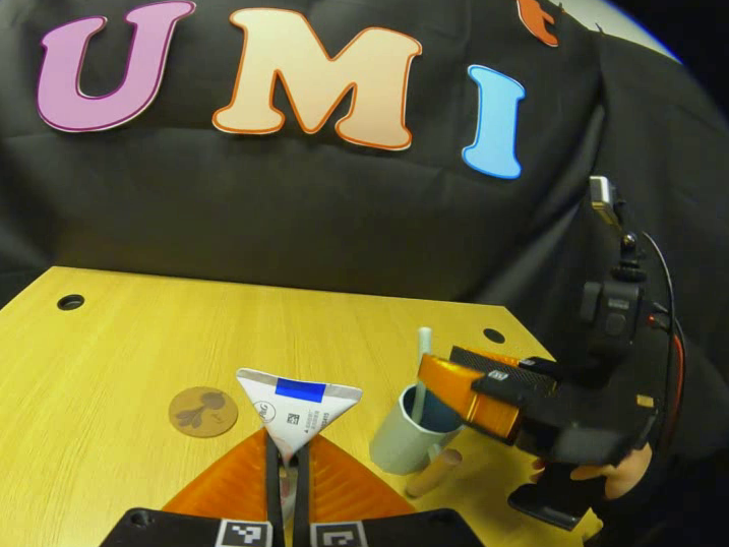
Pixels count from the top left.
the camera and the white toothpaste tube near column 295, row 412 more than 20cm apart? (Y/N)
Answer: N.
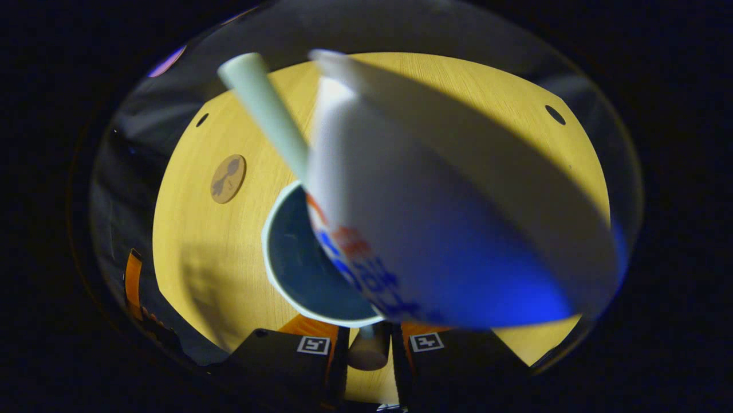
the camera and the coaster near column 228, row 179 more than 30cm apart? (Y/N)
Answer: N.
